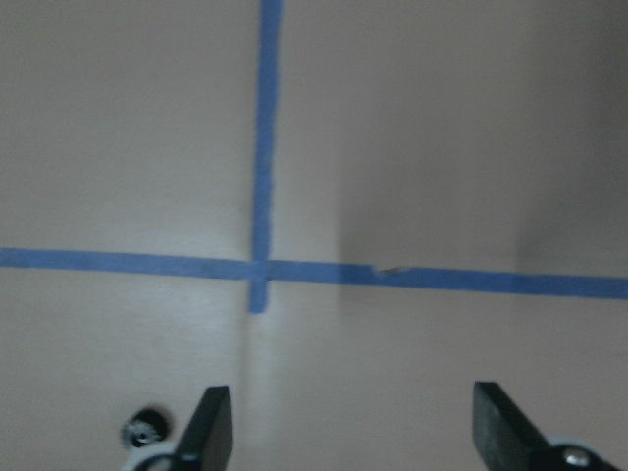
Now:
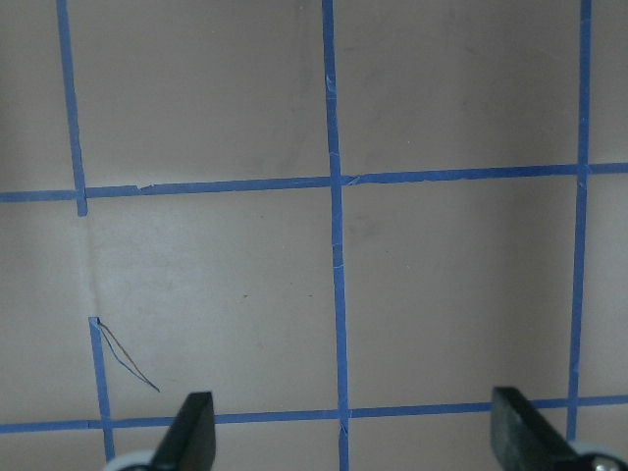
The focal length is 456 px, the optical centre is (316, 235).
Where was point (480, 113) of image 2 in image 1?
out of view
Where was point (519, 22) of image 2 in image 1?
out of view
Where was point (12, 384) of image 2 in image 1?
out of view
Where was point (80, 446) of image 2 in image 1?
out of view
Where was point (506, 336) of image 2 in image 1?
out of view
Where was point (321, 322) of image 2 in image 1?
out of view
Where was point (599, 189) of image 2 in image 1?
out of view
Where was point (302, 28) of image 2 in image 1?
out of view
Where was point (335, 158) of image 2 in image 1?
out of view
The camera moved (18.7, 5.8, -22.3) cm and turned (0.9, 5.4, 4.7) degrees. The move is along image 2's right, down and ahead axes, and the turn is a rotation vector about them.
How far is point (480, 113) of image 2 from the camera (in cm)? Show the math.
Same point in image 1: out of view, so can't triangulate
Estimated depth ≈ 43.1 cm
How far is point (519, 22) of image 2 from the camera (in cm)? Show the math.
Same point in image 1: out of view, so can't triangulate
Estimated depth ≈ 42.0 cm
